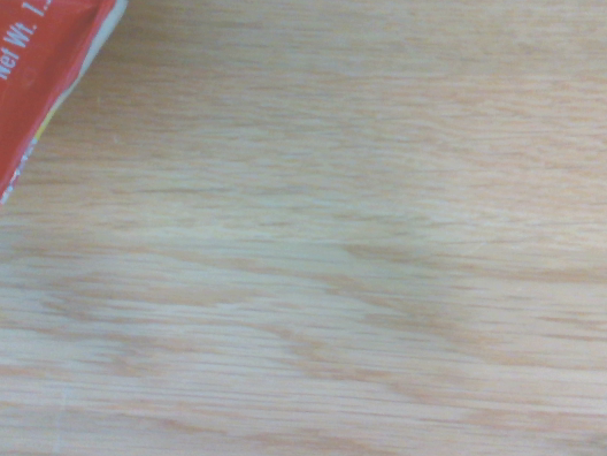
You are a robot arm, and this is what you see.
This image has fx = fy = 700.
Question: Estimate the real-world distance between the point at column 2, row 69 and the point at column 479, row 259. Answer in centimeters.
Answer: 13.5 centimeters

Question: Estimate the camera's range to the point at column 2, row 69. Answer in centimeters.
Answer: 16.2 centimeters

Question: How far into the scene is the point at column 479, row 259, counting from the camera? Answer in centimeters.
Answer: 20.1 centimeters

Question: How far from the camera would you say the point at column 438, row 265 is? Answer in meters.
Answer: 0.202 meters

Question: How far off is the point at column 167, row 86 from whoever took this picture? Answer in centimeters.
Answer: 20.4 centimeters

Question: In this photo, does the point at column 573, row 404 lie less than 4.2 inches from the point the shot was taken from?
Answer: no

